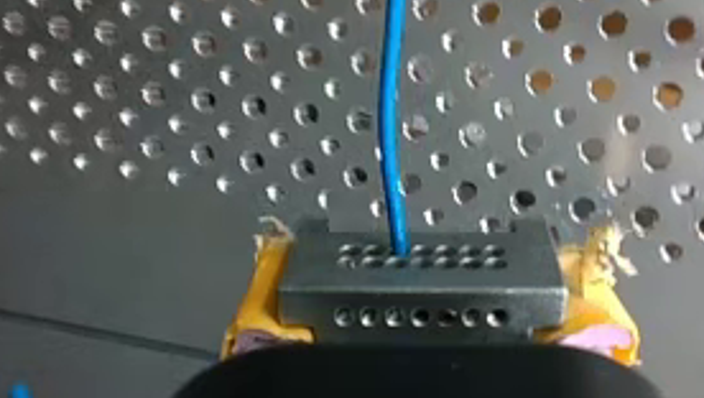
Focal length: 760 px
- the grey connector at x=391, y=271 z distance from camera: 11.3 cm.
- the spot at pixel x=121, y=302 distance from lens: 31.4 cm.
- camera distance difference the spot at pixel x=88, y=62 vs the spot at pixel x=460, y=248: 18.2 cm.
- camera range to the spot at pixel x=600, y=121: 24.2 cm.
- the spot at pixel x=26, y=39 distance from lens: 30.5 cm.
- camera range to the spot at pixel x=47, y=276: 32.3 cm.
